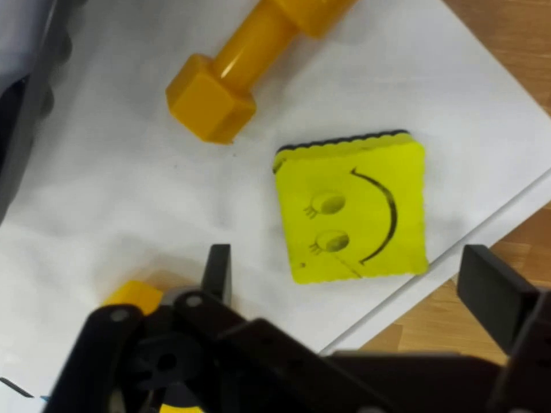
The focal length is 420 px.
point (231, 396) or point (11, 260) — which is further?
point (11, 260)

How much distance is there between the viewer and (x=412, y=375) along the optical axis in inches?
3.56

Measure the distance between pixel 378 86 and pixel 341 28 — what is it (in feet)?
0.079

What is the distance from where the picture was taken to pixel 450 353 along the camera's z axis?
99mm

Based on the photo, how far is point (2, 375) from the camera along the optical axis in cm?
22.5

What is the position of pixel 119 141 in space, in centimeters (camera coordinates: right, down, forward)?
(-6.2, -2.6, 16.7)

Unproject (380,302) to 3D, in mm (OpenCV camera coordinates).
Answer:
(47, 43, 189)

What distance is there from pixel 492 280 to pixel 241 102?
10.0 cm

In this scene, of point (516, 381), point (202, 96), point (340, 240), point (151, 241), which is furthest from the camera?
point (151, 241)

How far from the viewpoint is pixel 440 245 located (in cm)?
17.5

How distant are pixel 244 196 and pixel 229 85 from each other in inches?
2.02

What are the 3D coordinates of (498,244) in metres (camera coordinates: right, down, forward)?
(0.154, 0.026, 0.293)

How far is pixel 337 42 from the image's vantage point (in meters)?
0.147

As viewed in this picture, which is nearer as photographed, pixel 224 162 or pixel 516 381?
pixel 516 381

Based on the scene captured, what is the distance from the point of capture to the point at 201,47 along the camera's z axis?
150 millimetres

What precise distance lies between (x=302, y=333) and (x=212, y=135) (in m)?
0.108

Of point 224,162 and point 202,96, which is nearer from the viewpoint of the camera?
point 202,96

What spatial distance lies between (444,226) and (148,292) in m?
0.126

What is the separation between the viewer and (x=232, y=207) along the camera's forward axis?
17.5 centimetres

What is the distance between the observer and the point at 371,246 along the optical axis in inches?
6.03

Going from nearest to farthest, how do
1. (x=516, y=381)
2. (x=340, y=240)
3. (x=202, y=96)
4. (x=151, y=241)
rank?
(x=516, y=381)
(x=202, y=96)
(x=340, y=240)
(x=151, y=241)

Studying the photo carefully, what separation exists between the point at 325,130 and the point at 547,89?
0.573ft

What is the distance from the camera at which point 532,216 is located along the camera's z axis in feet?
0.931
